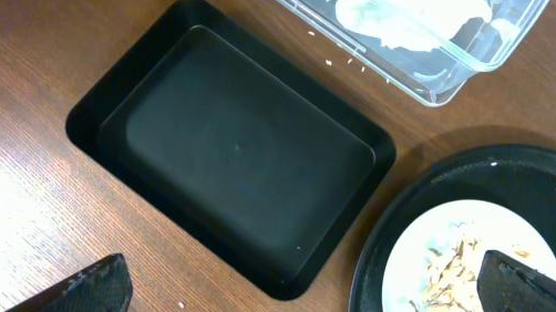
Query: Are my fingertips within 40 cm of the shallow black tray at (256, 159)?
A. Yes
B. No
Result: A
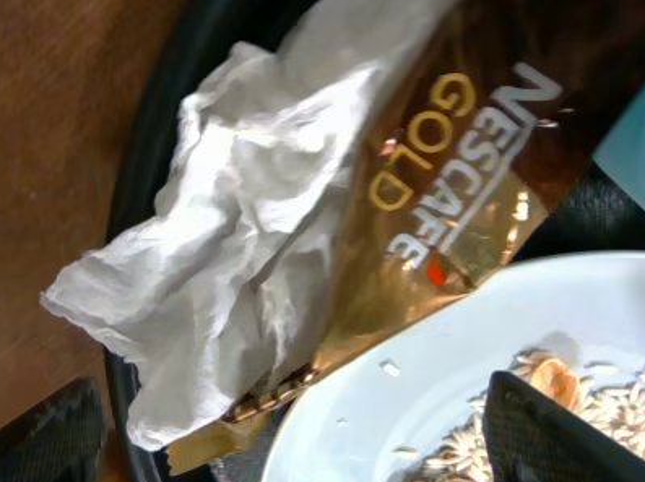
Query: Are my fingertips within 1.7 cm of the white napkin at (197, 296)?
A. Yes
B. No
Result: B
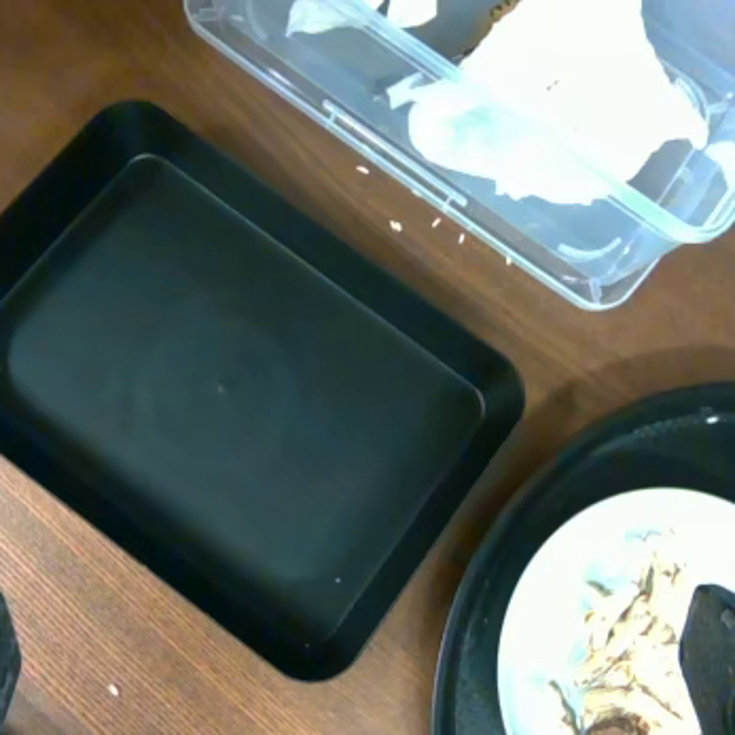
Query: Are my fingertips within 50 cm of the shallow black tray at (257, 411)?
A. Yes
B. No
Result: A
